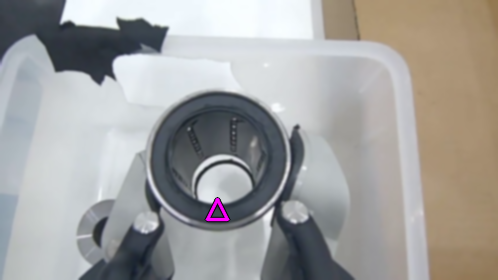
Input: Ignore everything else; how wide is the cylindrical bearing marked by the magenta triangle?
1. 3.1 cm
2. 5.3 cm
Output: 2. 5.3 cm
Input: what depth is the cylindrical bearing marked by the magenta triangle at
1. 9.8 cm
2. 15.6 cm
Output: 1. 9.8 cm
